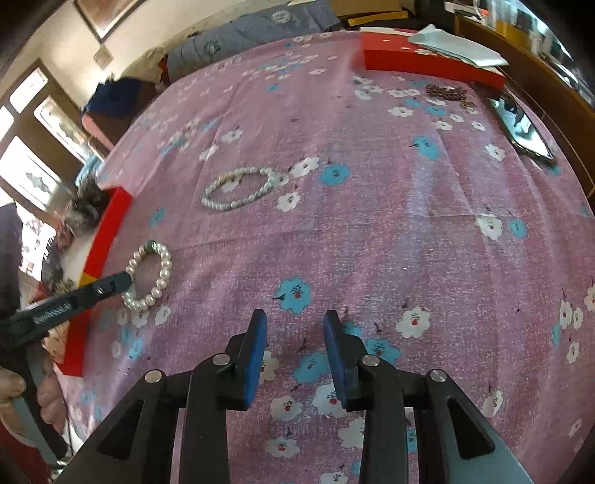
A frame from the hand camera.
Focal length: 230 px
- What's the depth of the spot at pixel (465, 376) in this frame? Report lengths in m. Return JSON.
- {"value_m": 0.091}
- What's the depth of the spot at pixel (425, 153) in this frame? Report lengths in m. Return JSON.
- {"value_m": 0.157}
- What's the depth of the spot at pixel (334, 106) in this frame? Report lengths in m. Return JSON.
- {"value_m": 0.211}
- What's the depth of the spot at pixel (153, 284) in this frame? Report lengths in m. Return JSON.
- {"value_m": 0.178}
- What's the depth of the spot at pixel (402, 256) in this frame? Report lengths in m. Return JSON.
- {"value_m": 0.131}
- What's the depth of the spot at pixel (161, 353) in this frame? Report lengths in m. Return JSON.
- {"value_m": 0.148}
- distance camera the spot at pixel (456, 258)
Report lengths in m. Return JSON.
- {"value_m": 0.120}
